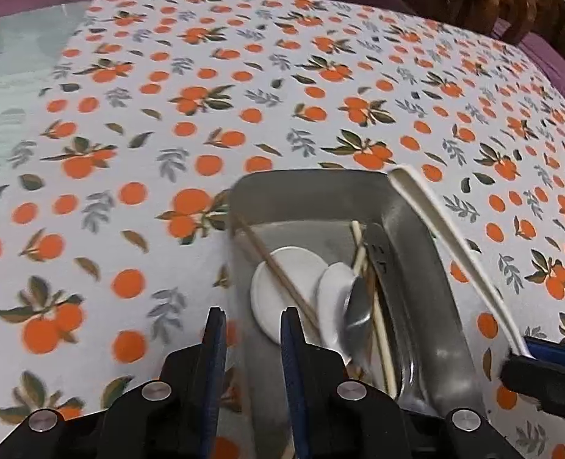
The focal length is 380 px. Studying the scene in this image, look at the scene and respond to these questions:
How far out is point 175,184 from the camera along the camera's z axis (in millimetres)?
276

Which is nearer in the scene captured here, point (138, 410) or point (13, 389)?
point (138, 410)

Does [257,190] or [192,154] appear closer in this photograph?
[257,190]

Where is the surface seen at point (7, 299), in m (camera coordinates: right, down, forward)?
(-0.183, 0.048, 0.199)

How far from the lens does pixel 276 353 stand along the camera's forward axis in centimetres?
21.3

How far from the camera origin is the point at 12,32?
0.40 metres

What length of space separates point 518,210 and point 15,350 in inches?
17.54

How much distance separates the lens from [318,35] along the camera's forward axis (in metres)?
0.46

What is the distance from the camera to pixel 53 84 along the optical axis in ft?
1.07

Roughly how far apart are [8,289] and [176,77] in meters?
0.26

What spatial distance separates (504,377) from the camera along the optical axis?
0.429 ft

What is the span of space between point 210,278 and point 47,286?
0.367 ft

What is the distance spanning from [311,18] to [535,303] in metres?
0.47

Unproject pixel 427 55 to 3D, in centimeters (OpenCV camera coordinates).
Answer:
(22.0, -25.7, 48.7)

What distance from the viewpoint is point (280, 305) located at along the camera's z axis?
0.21 metres

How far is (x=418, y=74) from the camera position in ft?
1.46

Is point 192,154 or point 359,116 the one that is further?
point 359,116

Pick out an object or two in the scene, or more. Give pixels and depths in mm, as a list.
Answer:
- metal spoon (359, 312): 204 mm
- tablecloth (316, 86): 380 mm
- steel tray (423, 275): 224 mm
